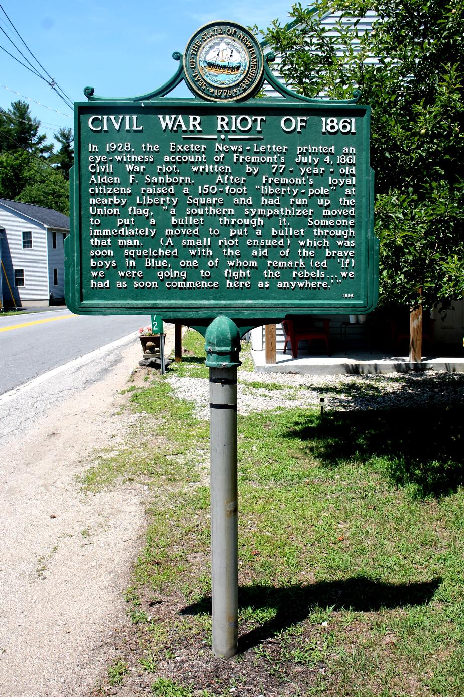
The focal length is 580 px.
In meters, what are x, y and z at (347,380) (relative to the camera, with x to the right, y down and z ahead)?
(2.10, 0.58, 10.53)

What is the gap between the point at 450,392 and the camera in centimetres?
945

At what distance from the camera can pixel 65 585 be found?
390 centimetres

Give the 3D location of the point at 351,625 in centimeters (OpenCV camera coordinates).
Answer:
(70, 162, 339)

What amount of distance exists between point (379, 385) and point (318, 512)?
5612 mm

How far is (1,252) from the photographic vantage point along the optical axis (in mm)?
42031

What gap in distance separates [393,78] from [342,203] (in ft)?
9.38

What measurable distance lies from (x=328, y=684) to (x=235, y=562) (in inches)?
29.2

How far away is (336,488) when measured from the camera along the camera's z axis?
5332mm

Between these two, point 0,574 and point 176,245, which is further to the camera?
point 0,574

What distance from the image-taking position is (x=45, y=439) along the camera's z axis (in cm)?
720

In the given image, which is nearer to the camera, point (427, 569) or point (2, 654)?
point (2, 654)

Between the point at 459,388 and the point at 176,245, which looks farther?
the point at 459,388

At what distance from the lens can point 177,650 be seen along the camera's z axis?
323 centimetres

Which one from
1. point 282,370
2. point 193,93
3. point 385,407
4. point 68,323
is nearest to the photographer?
point 193,93

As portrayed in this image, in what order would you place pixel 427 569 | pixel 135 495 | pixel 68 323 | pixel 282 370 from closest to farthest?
pixel 427 569
pixel 135 495
pixel 282 370
pixel 68 323

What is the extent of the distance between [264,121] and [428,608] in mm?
2993

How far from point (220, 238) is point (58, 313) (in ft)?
102

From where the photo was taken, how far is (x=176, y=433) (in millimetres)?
7168

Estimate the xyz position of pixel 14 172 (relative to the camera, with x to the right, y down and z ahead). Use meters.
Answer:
(-24.10, -19.47, 64.19)

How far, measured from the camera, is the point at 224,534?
3.06 m

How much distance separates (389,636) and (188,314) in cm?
213

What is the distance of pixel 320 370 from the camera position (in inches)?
439
